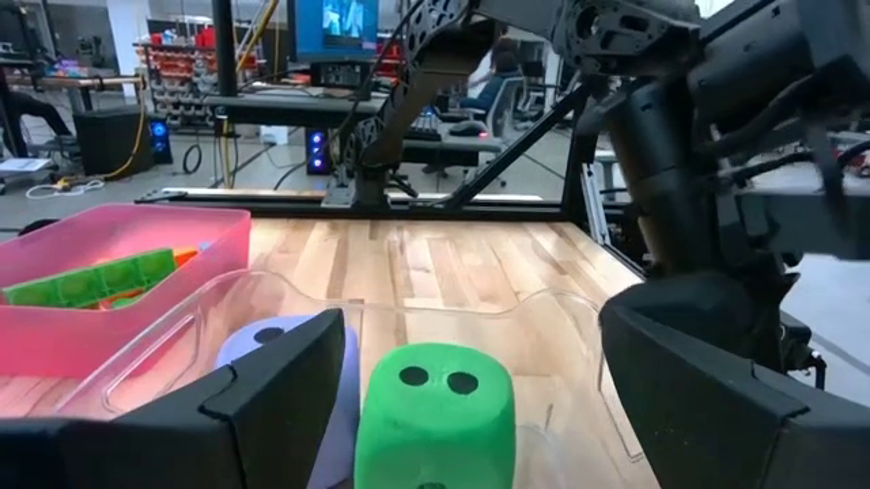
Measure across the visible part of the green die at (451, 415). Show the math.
Physical size ~ 7.7 cm
Endpoints: (360, 415), (514, 415)
Size in the image = 514 - 360 = 154 px
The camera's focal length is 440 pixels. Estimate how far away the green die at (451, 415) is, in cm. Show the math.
Distance = focal length * physical size / size in the image = 440 * 7.7 / 154 = 22.0 cm
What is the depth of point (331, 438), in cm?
25.9
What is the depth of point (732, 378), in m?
0.068
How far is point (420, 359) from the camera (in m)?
0.250
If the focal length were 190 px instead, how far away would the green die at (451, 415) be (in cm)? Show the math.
Distance = focal length * physical size / size in the image = 190 * 7.7 / 154 = 9.5 cm
